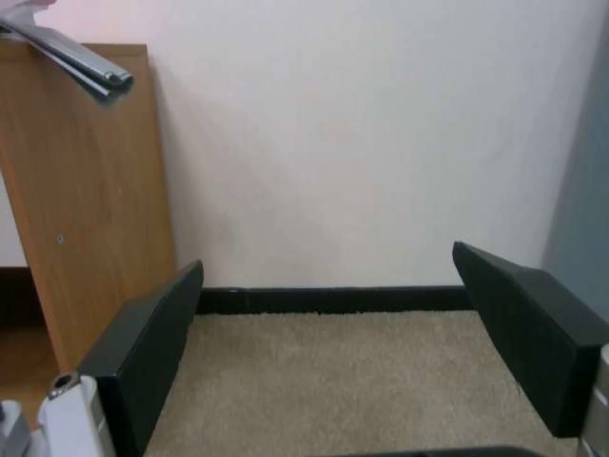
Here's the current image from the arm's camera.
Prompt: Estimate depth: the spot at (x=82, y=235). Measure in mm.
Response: Approximately 387 millimetres

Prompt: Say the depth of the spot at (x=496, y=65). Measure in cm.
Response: Approximately 57.6 centimetres

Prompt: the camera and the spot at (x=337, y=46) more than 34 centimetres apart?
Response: Yep

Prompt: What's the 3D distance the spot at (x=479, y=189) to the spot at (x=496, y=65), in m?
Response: Approximately 0.185 metres

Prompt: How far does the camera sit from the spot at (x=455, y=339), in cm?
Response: Approximately 68.3 centimetres

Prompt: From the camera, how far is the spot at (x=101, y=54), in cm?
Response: Approximately 41.9 centimetres

